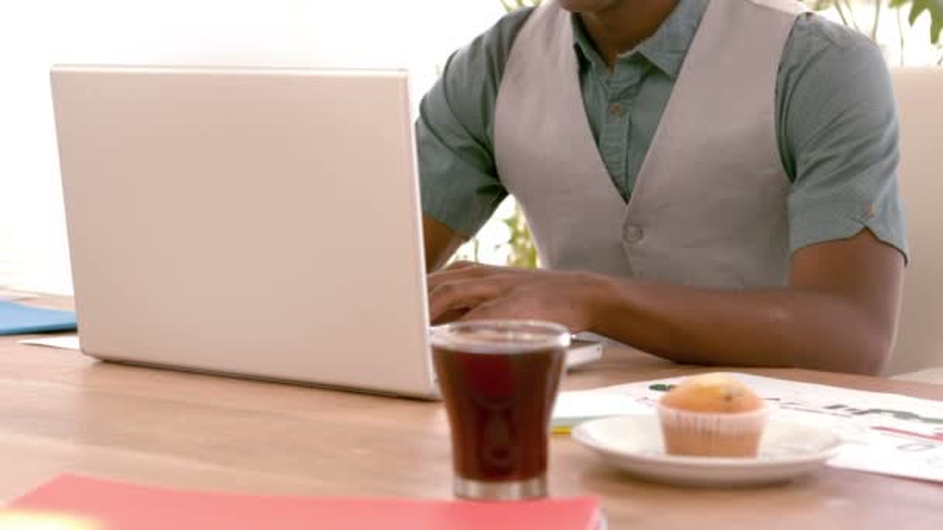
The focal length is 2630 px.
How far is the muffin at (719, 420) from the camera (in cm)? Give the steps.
Endpoints: (658, 415), (767, 415)
Physical span: about 6.5 cm
Apparent span = 767 - 658 = 109 px
Depth = focal length * physical span / apparent span = 2630 * 6.5 / 109 = 156.8 cm
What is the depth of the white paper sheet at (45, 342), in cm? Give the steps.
Endpoints: (19, 341), (79, 346)
Physical span: about 5.0 cm
Apparent span = sqrt((79 - 19)^2 + (346 - 341)^2) = 60 px
Depth = focal length * physical span / apparent span = 2630 * 5.0 / 60 = 219.2 cm
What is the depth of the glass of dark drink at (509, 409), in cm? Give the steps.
Endpoints: (500, 319), (500, 500)
Physical span: about 10.4 cm
Apparent span = 500 - 319 = 181 px
Depth = focal length * physical span / apparent span = 2630 * 10.4 / 181 = 151.1 cm
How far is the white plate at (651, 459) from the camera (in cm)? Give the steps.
Endpoints: (572, 437), (840, 441)
Physical span: about 16.0 cm
Apparent span = sqrt((840 - 572)^2 + (441 - 437)^2) = 268 px
Depth = focal length * physical span / apparent span = 2630 * 16.0 / 268 = 157.0 cm
